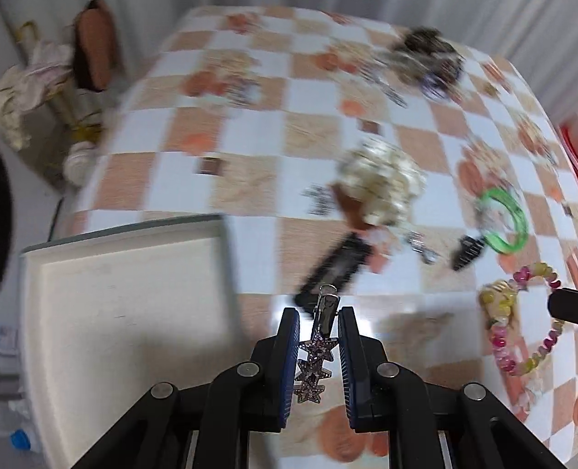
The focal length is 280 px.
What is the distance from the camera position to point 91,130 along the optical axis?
832mm

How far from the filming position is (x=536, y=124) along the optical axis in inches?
13.83

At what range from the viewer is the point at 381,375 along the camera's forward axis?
6.9cm

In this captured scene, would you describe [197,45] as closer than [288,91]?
No

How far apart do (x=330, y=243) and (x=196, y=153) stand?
15.9 centimetres

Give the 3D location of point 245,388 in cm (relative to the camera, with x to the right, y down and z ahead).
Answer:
(-1.3, 4.1, 6.7)

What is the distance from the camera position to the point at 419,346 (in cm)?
20.8

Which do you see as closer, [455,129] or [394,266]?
[394,266]

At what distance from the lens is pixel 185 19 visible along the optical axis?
381mm

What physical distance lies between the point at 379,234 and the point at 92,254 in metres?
0.26

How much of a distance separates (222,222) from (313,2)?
2.266 feet

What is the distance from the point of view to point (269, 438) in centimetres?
17.5

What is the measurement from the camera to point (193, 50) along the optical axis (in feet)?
1.10

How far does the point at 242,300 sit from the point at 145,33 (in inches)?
30.97

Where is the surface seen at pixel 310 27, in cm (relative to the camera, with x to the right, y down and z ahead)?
(2.6, -35.5, 38.7)

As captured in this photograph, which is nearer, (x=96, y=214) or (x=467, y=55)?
(x=96, y=214)

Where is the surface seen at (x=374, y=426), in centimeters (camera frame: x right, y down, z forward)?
(2.1, 5.1, 6.0)

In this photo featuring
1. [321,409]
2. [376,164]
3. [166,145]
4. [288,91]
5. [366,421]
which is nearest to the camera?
[366,421]

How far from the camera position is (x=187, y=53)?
13.08 inches

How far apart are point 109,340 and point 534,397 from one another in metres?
0.43

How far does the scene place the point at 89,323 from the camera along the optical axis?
189 mm

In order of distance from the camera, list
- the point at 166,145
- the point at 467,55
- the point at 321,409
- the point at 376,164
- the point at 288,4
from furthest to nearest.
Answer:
1. the point at 288,4
2. the point at 467,55
3. the point at 166,145
4. the point at 376,164
5. the point at 321,409

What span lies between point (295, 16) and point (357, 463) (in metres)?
0.63
